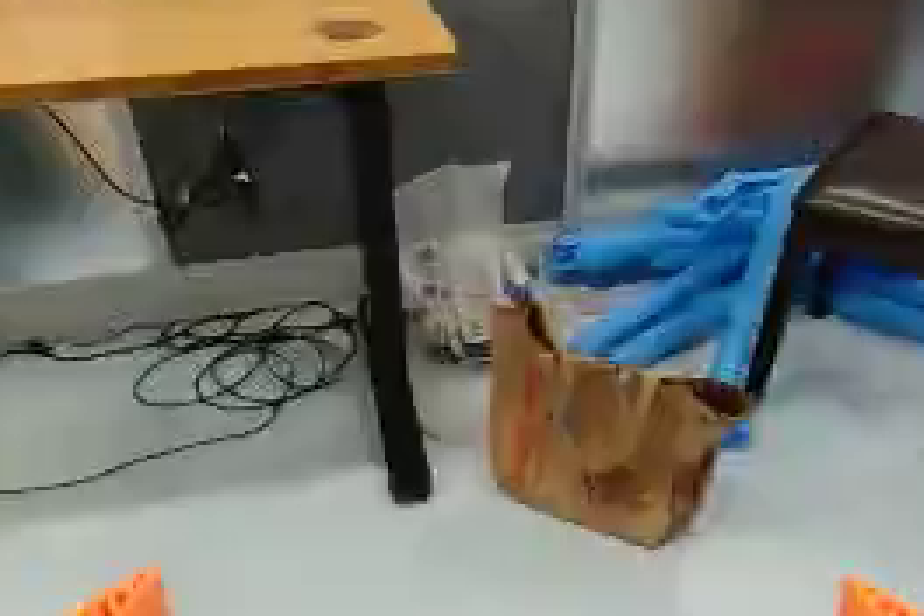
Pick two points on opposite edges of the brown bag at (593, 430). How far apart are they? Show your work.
Actual size ≈ 35.0 cm
Edges: (491, 386), (709, 480)
Apparent size = √((709 − 491)² + (480 − 386)²) = 237 px
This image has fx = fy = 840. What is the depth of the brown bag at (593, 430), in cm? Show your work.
Depth = focal length × actual size ÷ apparent size = 840 × 35.0 ÷ 237 = 124.1 cm
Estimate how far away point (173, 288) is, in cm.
165.0
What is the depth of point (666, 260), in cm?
175.2
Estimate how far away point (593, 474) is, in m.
1.252
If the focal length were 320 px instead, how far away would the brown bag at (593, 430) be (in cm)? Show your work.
Depth = focal length × actual size ÷ apparent size = 320 × 35.0 ÷ 237 = 47.3 cm
